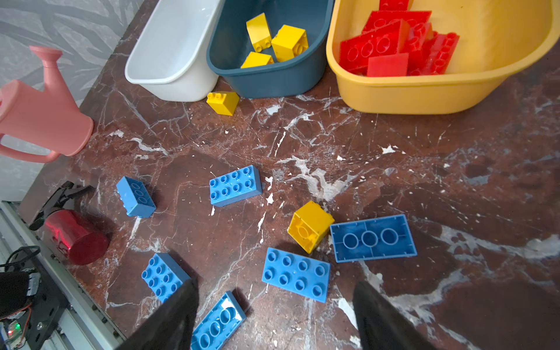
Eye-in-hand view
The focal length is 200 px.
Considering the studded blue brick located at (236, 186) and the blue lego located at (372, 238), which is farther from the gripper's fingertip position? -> The studded blue brick
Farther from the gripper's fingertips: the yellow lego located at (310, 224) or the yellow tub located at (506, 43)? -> The yellow tub
